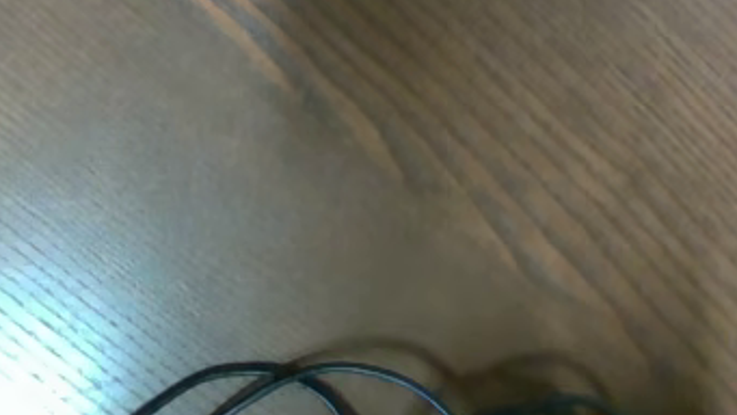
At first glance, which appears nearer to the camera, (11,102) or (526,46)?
(11,102)

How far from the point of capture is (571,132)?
1.141ft

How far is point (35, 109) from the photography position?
0.946 feet

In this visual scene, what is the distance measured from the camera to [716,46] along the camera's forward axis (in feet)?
1.193

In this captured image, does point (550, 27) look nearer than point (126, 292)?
No

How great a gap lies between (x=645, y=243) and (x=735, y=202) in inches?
2.15

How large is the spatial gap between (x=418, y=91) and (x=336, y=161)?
0.164 ft

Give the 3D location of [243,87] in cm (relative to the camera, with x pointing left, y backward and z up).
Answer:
(5.6, -30.9, 5.3)

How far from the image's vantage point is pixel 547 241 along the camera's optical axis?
0.348 metres

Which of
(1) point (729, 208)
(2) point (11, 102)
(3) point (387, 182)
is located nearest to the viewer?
(2) point (11, 102)

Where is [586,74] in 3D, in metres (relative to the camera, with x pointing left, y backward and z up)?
(-0.104, -0.348, 0.064)

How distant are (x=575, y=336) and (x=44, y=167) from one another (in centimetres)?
26.2

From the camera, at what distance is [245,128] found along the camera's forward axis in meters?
0.310

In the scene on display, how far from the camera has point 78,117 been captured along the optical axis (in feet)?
0.960

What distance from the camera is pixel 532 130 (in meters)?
0.343

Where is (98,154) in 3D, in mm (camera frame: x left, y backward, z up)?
(117, -295, 23)

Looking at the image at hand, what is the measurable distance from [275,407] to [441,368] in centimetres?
8.1

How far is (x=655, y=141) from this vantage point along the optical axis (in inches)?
14.12

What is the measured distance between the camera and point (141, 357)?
304mm

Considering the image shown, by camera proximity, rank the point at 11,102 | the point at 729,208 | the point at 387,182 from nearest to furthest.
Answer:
the point at 11,102 → the point at 387,182 → the point at 729,208

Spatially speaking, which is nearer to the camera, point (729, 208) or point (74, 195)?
point (74, 195)

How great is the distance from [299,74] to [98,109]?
0.089 m

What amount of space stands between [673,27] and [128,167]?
270 mm
